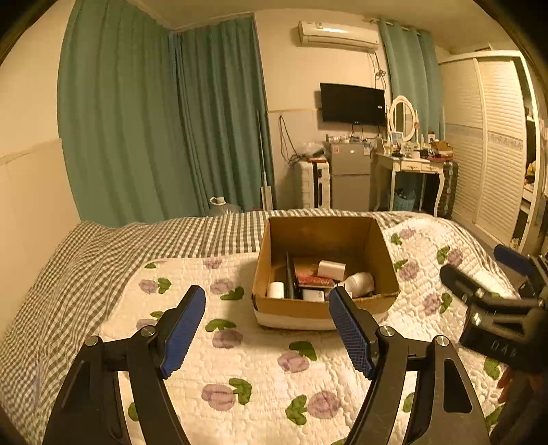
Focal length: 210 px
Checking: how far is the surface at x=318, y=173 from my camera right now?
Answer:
177 cm.
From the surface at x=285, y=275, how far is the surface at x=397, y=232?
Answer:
31 cm.
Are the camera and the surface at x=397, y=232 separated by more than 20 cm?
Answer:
Yes.
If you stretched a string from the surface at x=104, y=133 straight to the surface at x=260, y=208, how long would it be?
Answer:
185 cm.
